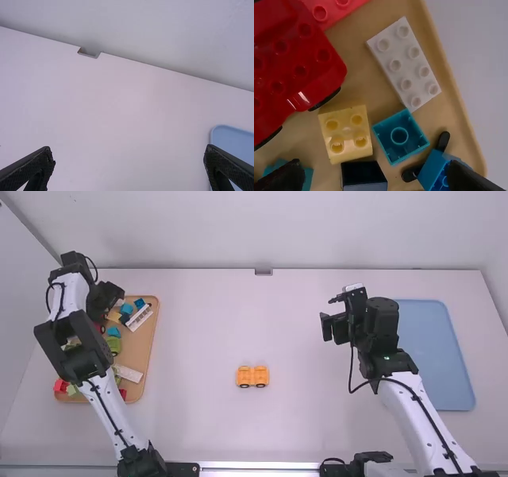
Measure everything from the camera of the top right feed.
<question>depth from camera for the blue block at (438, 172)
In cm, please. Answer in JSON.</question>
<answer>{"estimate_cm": 14.0}</answer>
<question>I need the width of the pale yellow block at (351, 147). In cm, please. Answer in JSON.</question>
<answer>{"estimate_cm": 3.2}</answer>
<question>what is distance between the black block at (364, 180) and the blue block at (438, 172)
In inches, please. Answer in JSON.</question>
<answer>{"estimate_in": 2.4}</answer>
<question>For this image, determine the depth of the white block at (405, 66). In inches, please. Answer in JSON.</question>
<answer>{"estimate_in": 5.1}</answer>
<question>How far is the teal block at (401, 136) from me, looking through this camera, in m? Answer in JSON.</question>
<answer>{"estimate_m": 0.134}</answer>
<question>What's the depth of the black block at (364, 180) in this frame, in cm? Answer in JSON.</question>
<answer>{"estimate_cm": 12.6}</answer>
